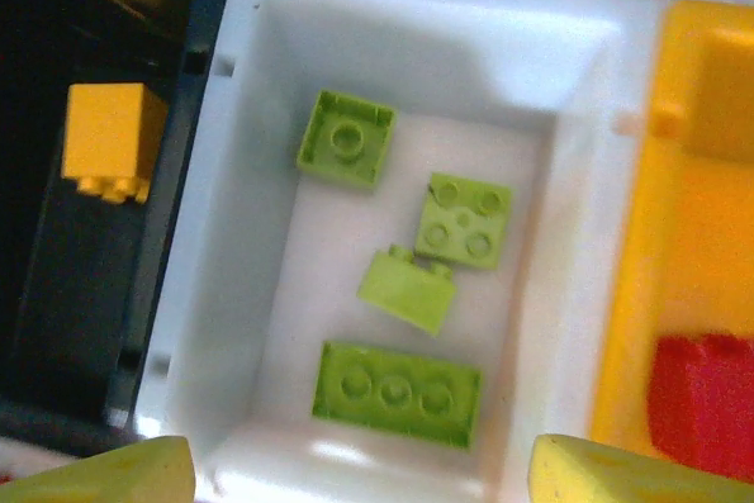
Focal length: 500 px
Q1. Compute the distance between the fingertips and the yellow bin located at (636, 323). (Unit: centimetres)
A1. Roughly 7.9 cm.

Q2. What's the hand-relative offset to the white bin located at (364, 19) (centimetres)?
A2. Right 0.2 cm, then up 7.6 cm, then forward 10.0 cm.

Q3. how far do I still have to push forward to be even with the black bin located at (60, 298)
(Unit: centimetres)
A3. Roughly 13.3 cm.

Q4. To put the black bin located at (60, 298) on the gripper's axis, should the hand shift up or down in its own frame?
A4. Down.

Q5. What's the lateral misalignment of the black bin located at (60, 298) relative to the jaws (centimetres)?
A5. Left 13.9 cm.

